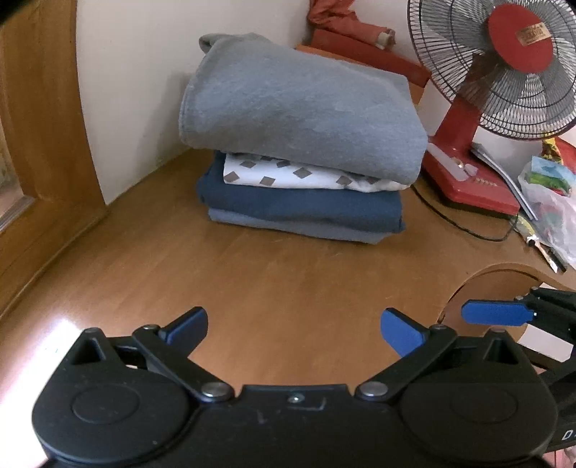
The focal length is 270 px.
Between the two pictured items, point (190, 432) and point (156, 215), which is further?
point (156, 215)

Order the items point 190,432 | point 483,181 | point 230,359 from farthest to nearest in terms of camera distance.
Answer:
1. point 483,181
2. point 230,359
3. point 190,432

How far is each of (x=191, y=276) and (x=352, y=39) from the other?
2.307ft

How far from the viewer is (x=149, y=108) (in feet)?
1.099

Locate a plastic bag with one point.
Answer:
(551, 202)

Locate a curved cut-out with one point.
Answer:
(504, 284)

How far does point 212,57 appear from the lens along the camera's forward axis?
222 mm

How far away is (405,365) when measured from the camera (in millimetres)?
69

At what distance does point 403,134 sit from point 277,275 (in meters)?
0.196

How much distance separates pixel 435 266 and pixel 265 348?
252mm

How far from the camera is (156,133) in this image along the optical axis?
376 millimetres

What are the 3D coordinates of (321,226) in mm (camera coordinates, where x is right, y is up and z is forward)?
(28, 25, 317)

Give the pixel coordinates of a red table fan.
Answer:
[504, 72]

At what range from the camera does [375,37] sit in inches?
20.39

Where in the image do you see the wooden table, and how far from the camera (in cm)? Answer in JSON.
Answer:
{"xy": [252, 281], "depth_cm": 27.5}

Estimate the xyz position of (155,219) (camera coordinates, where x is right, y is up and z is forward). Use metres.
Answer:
(-0.188, 0.038, 0.320)

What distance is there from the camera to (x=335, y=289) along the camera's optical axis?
0.282m

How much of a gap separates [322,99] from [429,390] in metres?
0.245

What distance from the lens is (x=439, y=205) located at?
1.484 feet

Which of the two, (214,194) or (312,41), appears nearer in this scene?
(214,194)

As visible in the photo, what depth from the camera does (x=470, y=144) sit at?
529 mm
